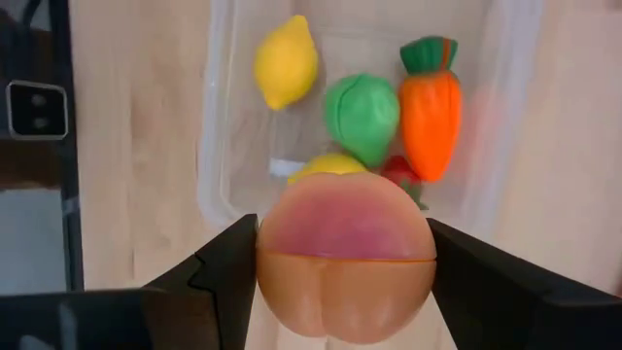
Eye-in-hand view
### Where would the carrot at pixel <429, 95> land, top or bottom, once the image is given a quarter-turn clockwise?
bottom

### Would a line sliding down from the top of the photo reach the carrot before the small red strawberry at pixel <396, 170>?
yes

